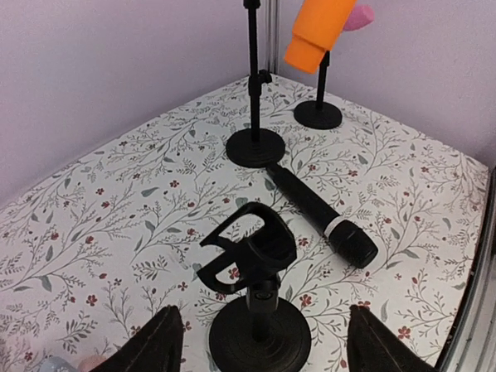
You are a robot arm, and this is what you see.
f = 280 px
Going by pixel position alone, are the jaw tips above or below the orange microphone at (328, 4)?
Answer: Below
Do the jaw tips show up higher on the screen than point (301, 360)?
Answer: Yes
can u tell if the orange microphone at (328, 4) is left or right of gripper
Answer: Right
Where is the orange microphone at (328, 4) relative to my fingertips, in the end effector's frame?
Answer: Right 41 mm / up 121 mm / forward 124 mm
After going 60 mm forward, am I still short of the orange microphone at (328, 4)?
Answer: Yes
